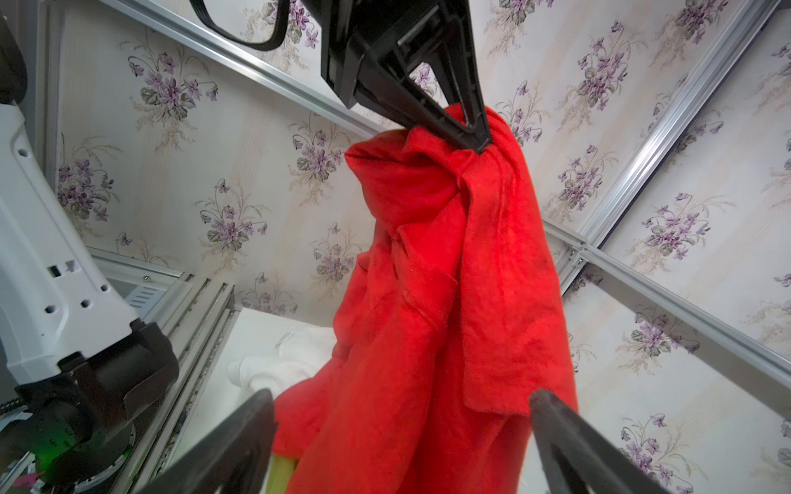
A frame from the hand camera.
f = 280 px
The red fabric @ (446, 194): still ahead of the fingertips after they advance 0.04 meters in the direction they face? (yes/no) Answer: yes
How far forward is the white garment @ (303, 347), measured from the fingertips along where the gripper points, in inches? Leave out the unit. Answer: 9.7
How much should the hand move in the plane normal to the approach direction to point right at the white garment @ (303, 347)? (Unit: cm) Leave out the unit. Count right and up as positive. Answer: (-14.2, -22.9)
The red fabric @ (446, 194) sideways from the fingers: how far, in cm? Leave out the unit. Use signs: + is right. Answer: 2.9
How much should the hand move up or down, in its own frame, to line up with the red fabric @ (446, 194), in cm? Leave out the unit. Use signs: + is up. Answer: 3.9
